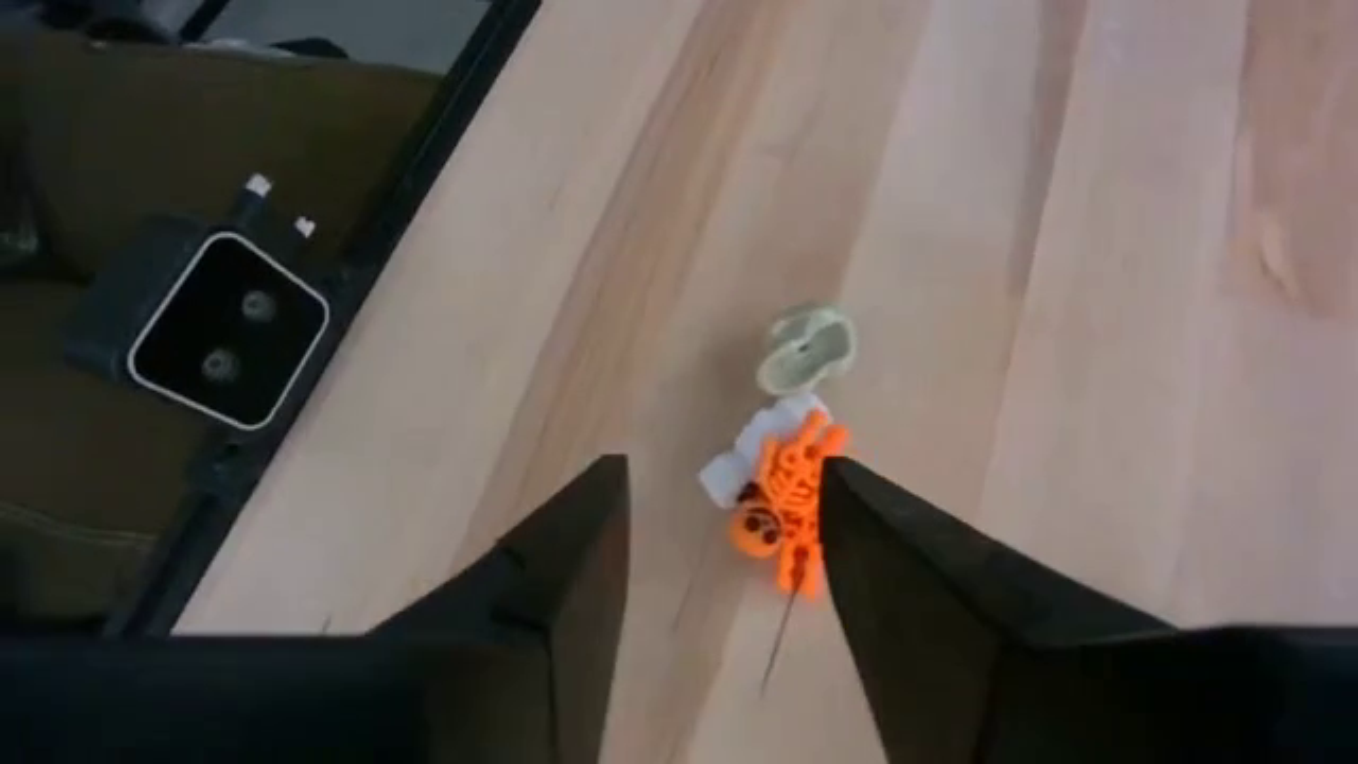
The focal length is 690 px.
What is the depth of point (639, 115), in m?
0.230
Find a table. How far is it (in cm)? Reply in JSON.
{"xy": [1189, 425], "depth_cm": 16.1}
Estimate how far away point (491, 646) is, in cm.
4.8
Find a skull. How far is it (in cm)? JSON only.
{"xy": [807, 349], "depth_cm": 17.0}
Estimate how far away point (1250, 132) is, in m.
0.189
